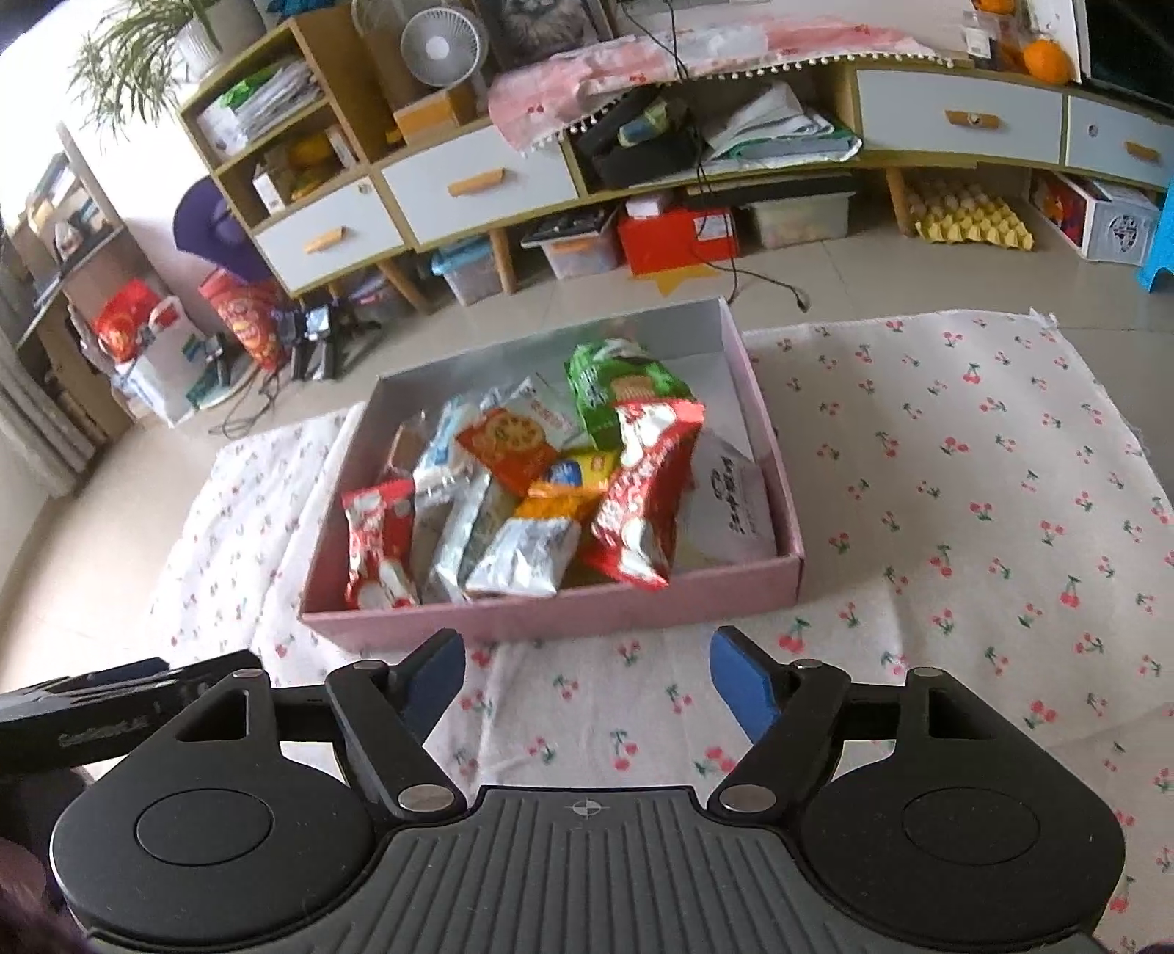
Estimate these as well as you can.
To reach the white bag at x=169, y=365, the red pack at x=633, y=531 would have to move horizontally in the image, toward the left.
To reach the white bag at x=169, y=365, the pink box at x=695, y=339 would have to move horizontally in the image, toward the left.
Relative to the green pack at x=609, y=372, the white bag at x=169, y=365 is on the left in the image.
